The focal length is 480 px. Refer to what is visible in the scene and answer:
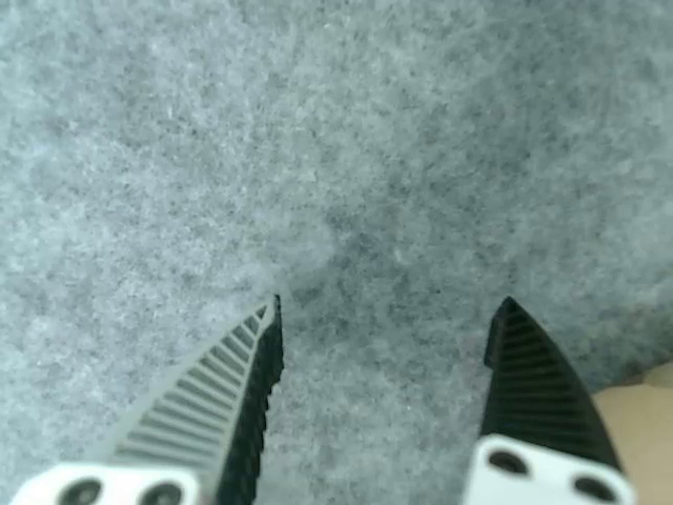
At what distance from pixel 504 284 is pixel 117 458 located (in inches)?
4.76

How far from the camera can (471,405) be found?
0.167 metres

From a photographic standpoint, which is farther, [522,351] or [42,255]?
[42,255]

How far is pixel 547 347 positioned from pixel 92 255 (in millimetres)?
135

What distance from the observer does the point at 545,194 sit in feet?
0.481

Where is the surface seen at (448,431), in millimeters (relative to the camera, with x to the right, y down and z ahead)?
(43, 65, 170)

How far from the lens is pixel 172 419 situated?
0.292 ft

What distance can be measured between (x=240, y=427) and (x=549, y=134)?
11.8 cm

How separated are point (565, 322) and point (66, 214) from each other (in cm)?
16.5

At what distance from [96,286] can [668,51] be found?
0.188 metres

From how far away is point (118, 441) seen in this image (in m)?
0.084

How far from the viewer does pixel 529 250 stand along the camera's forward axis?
0.152 metres

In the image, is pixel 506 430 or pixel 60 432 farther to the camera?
pixel 60 432

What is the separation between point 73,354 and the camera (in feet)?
0.535

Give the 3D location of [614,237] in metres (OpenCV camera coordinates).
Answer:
(0.090, -0.003, 0.150)

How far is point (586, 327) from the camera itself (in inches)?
6.23

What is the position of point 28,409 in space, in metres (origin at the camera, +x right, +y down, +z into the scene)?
(-0.105, 0.057, 0.169)

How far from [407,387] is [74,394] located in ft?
0.380

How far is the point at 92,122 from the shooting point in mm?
145

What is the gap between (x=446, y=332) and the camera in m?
0.160

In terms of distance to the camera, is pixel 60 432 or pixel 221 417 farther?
pixel 60 432
